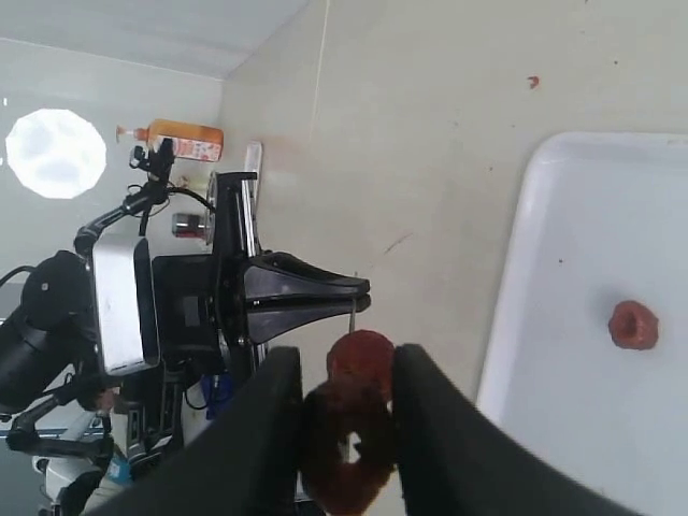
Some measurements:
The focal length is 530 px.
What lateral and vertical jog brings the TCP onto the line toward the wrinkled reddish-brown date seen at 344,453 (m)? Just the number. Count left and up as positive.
[0.001, -0.005]
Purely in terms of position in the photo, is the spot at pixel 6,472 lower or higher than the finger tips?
lower
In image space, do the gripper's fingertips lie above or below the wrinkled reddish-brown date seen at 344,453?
above
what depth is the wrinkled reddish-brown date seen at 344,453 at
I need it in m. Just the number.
0.108
